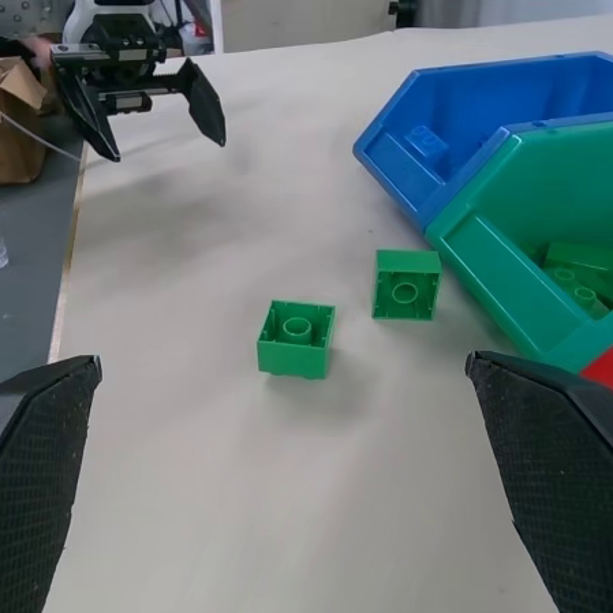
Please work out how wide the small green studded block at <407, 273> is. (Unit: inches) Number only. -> 1.3
